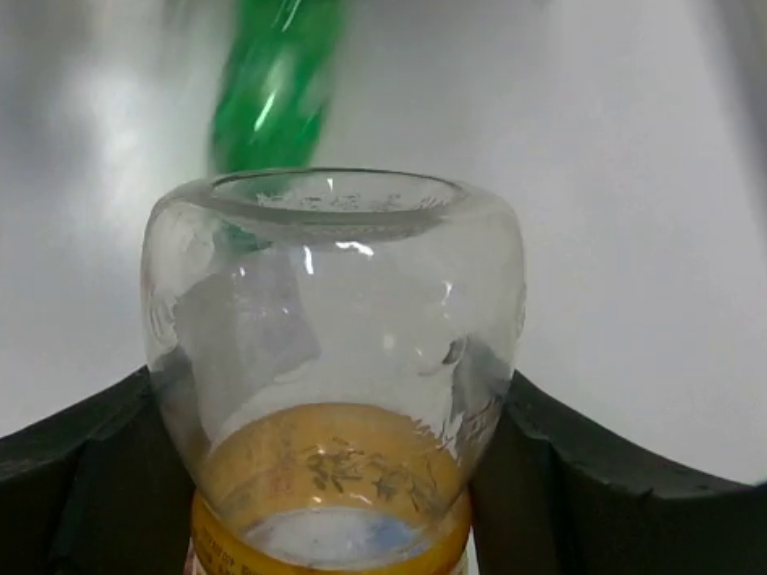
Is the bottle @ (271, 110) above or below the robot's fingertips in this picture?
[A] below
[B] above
B
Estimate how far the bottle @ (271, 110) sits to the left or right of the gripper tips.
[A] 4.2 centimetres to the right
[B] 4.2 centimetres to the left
B
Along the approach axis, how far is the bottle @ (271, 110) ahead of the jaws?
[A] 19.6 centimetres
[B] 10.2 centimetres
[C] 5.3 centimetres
A
